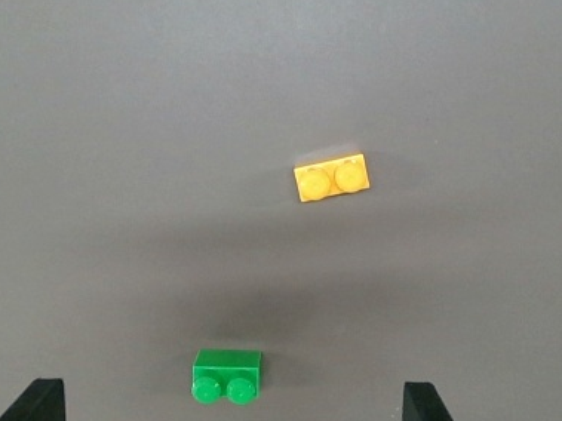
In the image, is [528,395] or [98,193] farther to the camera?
[528,395]

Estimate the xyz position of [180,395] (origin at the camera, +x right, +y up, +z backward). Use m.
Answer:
(-0.102, -0.185, -0.587)

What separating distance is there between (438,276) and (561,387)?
0.171m

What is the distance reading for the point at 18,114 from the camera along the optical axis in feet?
1.746

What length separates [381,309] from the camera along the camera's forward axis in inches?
22.28

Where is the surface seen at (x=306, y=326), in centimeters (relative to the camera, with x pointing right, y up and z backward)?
(2.4, -11.3, -57.1)

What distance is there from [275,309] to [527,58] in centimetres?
33.2

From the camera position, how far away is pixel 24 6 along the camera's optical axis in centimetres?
51.3

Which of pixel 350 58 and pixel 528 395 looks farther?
pixel 528 395

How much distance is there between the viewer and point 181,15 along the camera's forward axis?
0.514m

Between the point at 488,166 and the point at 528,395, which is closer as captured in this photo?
the point at 488,166

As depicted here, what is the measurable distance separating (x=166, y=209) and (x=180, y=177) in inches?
1.35

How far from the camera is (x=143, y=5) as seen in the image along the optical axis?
0.512m

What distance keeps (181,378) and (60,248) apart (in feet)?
0.580

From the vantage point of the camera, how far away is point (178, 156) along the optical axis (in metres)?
0.539

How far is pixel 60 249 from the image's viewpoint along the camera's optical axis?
0.558 metres

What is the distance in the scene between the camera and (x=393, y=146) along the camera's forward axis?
0.535m

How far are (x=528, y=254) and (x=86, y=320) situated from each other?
43.5 centimetres

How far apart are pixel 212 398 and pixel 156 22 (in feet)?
1.137

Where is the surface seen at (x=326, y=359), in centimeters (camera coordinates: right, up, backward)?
(4.5, -14.7, -57.7)

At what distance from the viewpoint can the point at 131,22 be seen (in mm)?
515
